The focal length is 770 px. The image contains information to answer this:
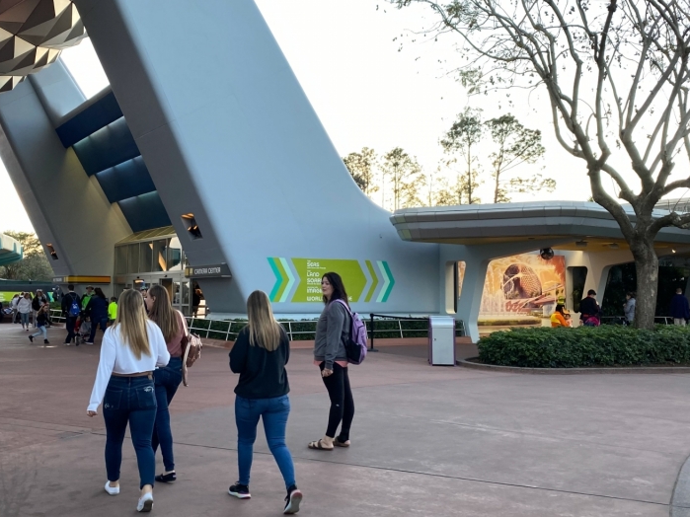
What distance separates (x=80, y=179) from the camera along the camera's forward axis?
36.0 meters

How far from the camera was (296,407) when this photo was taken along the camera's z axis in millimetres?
10548

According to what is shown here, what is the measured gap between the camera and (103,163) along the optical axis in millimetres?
34773

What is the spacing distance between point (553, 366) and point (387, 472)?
10.0 m

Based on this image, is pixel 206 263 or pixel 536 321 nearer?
pixel 206 263

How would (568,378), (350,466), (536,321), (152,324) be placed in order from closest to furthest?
(152,324) < (350,466) < (568,378) < (536,321)

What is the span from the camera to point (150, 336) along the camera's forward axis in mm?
5972

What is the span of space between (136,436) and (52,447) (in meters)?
2.44

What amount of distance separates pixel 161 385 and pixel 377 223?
20.0 meters

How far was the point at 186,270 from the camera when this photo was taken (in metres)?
26.0

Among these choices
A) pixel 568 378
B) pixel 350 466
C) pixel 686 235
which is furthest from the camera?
pixel 686 235

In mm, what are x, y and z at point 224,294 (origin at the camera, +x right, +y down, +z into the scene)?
(-3629, 1083, 22856)

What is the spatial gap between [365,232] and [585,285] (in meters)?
12.9

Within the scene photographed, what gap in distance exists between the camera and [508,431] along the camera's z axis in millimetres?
8960

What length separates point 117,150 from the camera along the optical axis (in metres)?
33.2

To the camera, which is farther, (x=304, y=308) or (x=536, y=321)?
(x=536, y=321)

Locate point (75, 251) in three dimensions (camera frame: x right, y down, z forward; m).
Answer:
(-12.92, -0.35, 35.87)

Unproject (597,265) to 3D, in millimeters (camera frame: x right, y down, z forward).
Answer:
(10635, 295, 33270)

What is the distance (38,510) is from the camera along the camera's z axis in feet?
17.9

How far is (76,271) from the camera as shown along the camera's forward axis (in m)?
36.0

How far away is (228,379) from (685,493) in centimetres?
887

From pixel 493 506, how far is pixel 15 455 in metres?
4.44
